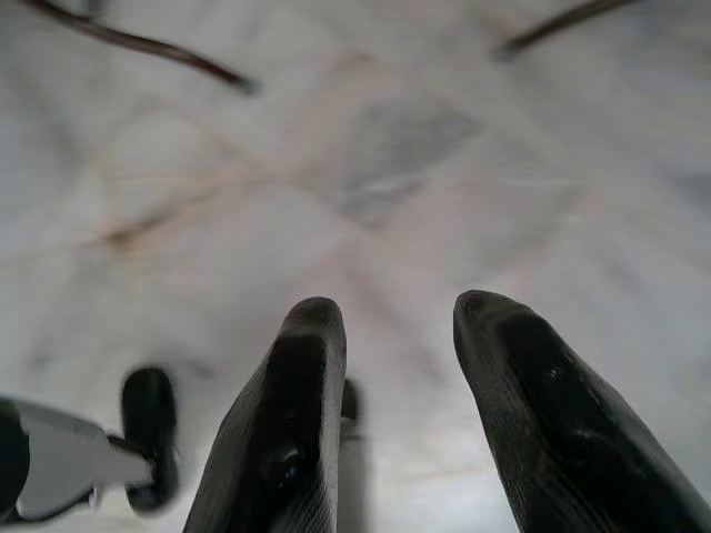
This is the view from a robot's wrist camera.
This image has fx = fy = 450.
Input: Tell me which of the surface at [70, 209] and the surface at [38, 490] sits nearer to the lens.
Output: The closer one is the surface at [38, 490].
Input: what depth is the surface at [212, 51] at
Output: 80.2 centimeters from the camera.
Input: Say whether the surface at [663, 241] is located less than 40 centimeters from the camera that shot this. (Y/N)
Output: N
